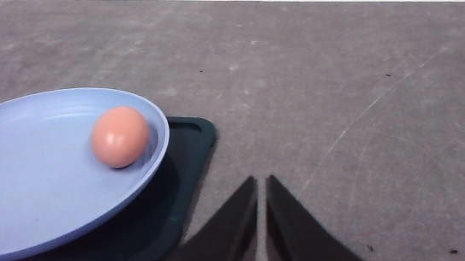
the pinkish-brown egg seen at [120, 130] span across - 43mm.
